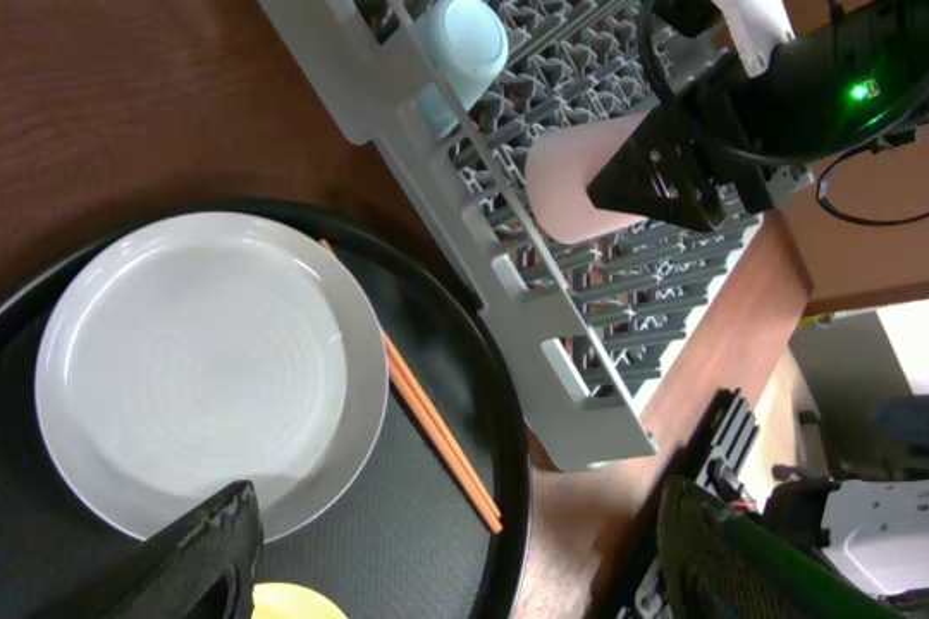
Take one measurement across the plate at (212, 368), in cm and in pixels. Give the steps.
True size ≈ 18.5 cm
Edges: (37, 374), (386, 379)
Size in pixels = √((386 - 37)² + (379 - 374)²) = 349 px
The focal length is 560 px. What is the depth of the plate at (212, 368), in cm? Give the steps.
Distance from the camera = focal length · true size / size in pixels = 560 · 18.5 / 349 = 29.7 cm
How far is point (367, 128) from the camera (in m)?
0.391
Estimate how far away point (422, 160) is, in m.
0.377
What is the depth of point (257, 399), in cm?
33.4
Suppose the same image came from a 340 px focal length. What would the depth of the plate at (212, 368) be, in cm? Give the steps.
Distance from the camera = focal length · true size / size in pixels = 340 · 18.5 / 349 = 18.0 cm
